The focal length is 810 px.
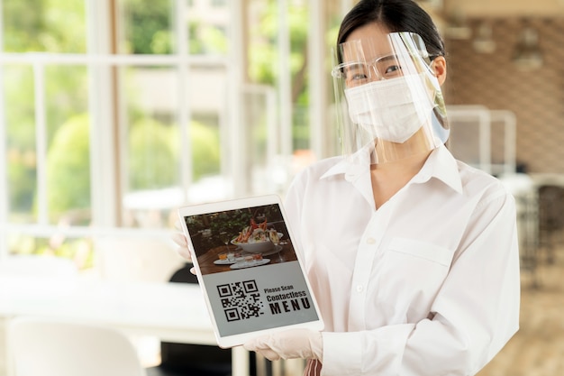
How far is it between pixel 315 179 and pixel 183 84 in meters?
1.95

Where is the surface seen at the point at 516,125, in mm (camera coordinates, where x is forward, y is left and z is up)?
(10461, -3028, 802)

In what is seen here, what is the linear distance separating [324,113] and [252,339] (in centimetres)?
518

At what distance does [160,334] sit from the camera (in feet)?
7.57

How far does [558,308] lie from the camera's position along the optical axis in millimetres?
5555

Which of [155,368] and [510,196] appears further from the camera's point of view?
[155,368]

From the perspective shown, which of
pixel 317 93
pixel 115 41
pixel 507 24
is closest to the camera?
pixel 115 41

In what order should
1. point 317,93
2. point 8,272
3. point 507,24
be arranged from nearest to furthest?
point 8,272, point 317,93, point 507,24

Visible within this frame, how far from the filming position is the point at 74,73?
4637 mm

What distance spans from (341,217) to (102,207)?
373 cm

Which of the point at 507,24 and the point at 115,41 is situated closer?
the point at 115,41

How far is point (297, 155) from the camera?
21.2 feet

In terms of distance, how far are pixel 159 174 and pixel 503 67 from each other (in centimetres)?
676

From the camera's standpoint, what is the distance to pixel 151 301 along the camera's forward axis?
8.36ft

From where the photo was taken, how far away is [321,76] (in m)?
6.18

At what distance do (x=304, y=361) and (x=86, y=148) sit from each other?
6.54ft

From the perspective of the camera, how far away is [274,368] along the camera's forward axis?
12.2 ft

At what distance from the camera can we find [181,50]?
16.2 feet

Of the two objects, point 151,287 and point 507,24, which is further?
point 507,24

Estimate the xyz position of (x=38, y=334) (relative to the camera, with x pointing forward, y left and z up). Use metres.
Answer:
(1.88, 0.57, -0.34)

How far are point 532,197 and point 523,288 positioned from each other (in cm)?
192

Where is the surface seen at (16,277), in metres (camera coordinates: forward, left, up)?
(2.90, 0.95, -0.32)

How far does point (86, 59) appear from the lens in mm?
3262
